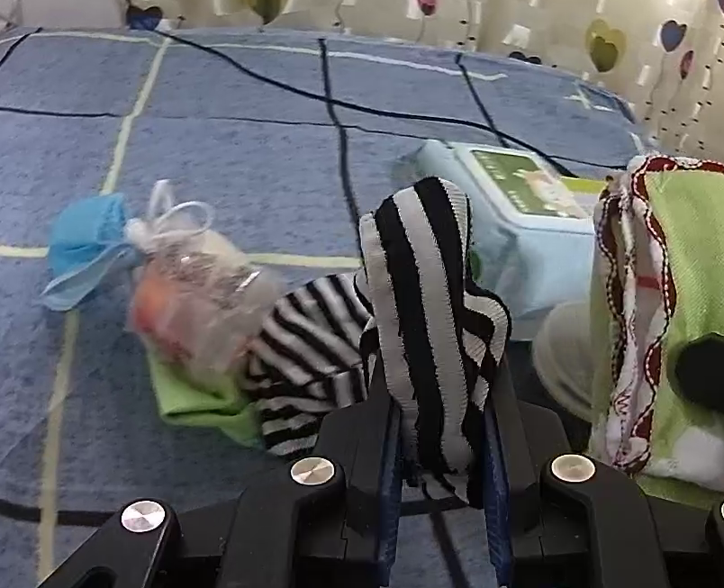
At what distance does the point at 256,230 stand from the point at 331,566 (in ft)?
0.947

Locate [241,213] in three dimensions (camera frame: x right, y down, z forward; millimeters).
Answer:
(-79, -50, 352)

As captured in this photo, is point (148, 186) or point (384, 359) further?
point (148, 186)

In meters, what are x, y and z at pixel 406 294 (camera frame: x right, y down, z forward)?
(0.008, 0.000, 0.100)

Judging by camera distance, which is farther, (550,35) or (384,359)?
(550,35)

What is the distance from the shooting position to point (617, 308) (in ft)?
0.467

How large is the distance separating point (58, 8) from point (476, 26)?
21.64 inches

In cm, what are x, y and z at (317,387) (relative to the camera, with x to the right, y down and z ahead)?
(-1.7, 3.6, 21.1)

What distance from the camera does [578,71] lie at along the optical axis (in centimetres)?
70.0

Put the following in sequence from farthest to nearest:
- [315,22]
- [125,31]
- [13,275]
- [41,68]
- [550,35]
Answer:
1. [550,35]
2. [315,22]
3. [125,31]
4. [41,68]
5. [13,275]

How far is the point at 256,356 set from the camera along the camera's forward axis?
0.739 feet

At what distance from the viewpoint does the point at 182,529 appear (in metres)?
0.078

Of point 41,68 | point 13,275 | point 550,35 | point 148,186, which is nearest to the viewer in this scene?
point 13,275

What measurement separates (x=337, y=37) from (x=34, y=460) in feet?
1.754

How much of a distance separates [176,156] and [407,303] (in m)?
0.332

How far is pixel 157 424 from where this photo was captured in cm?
23.9

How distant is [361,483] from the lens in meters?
0.084

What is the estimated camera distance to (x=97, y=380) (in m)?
0.247

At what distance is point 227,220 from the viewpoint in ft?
1.130

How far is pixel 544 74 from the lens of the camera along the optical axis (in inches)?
24.72

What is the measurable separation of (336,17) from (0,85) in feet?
1.259

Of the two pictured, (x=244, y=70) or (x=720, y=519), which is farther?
(x=244, y=70)

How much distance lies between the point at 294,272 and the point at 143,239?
112 millimetres
